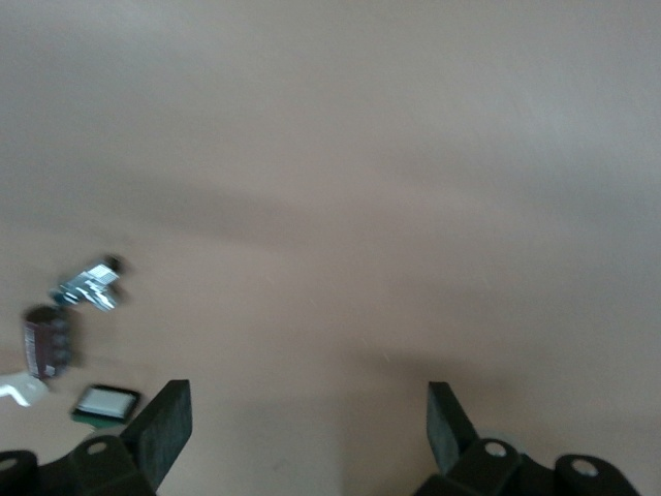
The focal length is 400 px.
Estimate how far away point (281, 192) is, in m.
0.311
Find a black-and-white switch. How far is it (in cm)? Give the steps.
Pixel: (104, 403)
Endpoints: (102, 427), (109, 386)
Size in the image = √((109 - 102)² + (427 - 386)²) = 42 px
Actual size ≈ 3.7 cm
Depth = focal length · actual size / size in the image = 400 · 3.7 / 42 = 35.2 cm
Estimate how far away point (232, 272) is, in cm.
33.7
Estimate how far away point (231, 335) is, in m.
0.360
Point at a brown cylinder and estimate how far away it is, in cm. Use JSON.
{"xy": [46, 342], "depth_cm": 34.2}
